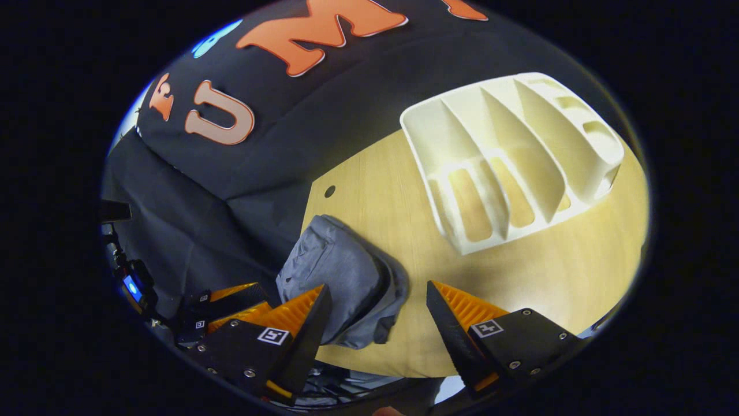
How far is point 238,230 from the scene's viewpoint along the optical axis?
784 mm

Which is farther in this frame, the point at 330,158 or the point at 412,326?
the point at 330,158

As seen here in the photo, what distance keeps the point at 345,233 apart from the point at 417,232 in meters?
0.165

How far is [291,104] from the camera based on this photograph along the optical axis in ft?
1.362

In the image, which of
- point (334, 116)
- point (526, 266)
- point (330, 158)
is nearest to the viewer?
point (526, 266)

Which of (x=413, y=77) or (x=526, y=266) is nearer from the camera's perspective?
(x=526, y=266)

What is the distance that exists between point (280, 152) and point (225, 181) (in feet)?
1.209

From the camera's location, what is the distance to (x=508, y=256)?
222 millimetres

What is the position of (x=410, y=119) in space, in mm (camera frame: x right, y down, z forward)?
(66, -183, 278)

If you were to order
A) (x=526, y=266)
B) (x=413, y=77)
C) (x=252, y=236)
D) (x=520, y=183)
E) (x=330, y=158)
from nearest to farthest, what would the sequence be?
(x=526, y=266) < (x=520, y=183) < (x=413, y=77) < (x=330, y=158) < (x=252, y=236)

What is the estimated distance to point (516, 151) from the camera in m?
0.279

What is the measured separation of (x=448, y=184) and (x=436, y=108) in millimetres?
176

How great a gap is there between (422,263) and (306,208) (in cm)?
55.7

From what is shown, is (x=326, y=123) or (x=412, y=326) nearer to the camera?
(x=412, y=326)

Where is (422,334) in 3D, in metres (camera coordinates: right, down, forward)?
(0.086, 0.229, 0.240)

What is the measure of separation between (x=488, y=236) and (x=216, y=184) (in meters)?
1.046

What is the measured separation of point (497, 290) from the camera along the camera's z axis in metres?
0.207

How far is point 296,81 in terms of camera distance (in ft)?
1.120

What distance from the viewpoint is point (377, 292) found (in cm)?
30.3

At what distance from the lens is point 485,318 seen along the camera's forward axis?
76mm

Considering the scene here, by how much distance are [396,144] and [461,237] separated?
41.0cm

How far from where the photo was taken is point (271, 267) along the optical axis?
0.852 metres

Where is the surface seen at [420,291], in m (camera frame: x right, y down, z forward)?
(0.084, 0.153, 0.289)
